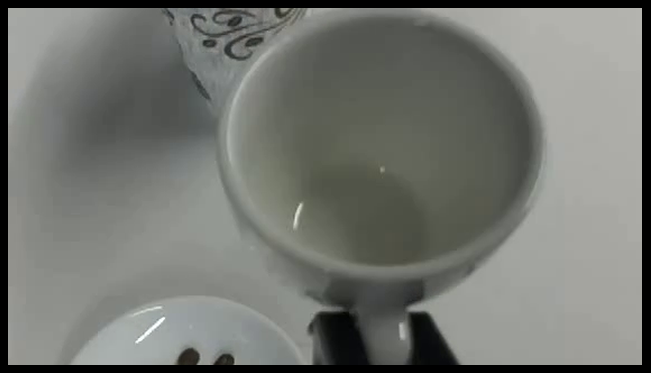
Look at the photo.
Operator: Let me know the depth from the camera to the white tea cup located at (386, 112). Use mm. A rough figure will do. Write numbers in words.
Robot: one hundred eighty-nine millimetres
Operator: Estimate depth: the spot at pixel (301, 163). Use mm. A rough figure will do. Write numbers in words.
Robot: one hundred ninety-two millimetres
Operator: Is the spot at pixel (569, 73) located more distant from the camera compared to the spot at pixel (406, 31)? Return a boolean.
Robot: true
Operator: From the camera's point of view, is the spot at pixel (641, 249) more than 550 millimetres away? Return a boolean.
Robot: false
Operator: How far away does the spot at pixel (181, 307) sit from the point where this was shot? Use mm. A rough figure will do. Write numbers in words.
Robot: three hundred seventy-nine millimetres
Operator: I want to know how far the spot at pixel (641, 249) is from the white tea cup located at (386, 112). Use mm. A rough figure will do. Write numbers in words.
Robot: two hundred forty-nine millimetres
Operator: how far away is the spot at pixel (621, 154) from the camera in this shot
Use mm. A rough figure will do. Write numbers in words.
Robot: four hundred twenty-five millimetres
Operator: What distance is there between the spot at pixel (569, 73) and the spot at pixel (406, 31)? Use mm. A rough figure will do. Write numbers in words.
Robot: three hundred millimetres
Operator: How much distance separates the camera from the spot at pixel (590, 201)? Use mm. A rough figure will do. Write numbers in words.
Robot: four hundred eleven millimetres
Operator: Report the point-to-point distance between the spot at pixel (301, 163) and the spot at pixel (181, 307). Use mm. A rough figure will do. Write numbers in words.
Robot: two hundred six millimetres
